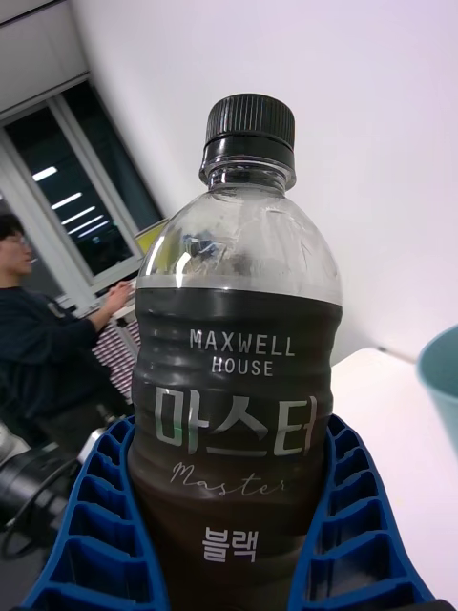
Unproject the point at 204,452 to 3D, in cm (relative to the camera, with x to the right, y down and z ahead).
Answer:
(-0.5, 3.5, 9.0)

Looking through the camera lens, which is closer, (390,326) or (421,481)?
(421,481)

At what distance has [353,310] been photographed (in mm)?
949

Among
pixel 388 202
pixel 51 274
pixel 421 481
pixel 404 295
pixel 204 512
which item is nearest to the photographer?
pixel 204 512

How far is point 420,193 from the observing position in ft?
1.816

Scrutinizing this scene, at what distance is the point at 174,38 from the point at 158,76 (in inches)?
12.04

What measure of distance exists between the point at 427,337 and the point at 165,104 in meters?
1.269

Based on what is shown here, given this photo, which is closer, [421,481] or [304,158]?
[421,481]

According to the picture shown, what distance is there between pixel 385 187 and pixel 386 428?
1.385 feet

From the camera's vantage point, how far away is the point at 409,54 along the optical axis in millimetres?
455

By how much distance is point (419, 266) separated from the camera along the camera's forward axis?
0.640 meters

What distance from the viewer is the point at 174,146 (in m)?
1.624

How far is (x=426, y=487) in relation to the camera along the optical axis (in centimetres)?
53.5

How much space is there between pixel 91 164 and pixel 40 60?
3.041 feet

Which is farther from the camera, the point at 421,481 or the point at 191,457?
the point at 421,481

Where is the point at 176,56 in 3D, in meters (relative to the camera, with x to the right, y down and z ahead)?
(-0.147, -0.758, 1.117)

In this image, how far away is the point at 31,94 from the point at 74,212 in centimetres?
106.7

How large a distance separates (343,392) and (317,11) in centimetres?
70.6

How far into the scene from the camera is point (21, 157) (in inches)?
142.70

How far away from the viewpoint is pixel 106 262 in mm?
3870

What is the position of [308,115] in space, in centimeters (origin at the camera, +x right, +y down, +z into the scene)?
(15.7, -36.1, 69.9)

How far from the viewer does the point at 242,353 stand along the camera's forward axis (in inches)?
3.52

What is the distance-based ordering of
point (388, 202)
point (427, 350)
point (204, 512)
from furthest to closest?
point (388, 202) → point (427, 350) → point (204, 512)
